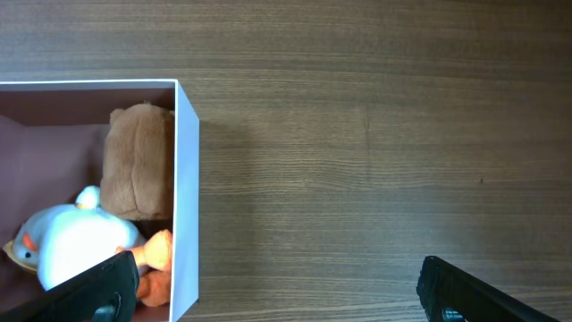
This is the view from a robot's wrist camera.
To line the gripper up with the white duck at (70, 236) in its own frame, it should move 17.4 cm to the left and 8.3 cm down.
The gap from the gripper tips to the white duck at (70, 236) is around 22.4 cm.
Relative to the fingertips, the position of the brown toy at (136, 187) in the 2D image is higher.
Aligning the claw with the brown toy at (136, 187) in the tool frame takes 12.1 cm to the left and 4.8 cm down.
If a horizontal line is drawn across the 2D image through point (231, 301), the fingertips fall above it.
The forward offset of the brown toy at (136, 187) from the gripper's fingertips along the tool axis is 13.4 cm.
